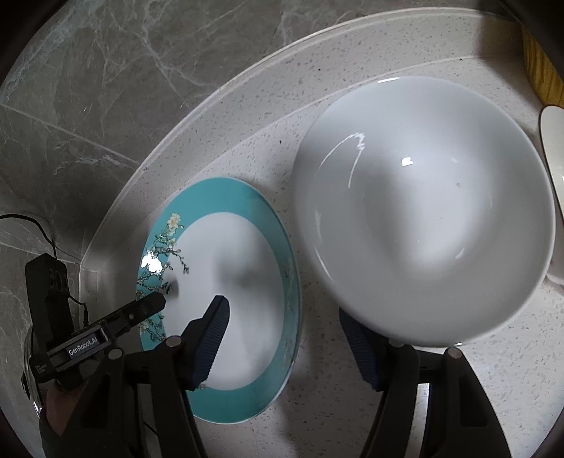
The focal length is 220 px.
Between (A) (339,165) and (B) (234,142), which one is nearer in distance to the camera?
(A) (339,165)

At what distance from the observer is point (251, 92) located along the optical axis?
158 mm

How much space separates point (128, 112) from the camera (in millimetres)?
141

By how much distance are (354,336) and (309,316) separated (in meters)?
0.06

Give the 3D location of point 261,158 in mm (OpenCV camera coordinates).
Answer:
(-20, -81, 191)

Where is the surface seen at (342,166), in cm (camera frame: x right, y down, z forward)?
(2.9, -3.8, 9.9)

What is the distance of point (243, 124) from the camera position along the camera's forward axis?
19.0 centimetres

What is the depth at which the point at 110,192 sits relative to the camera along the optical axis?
232mm

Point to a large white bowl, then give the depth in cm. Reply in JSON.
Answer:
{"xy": [426, 211], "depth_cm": 11.4}

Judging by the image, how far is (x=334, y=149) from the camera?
0.10 metres

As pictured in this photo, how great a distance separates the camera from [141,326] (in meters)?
0.20

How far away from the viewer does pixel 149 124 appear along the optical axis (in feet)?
0.55

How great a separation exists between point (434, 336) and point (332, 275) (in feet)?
0.14

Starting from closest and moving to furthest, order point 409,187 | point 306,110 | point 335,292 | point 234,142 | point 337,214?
1. point 335,292
2. point 337,214
3. point 409,187
4. point 306,110
5. point 234,142

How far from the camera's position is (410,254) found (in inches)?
4.44

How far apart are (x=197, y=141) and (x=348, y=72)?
0.17 metres

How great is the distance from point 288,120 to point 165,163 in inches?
5.74

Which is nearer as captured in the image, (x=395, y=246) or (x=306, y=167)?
(x=306, y=167)
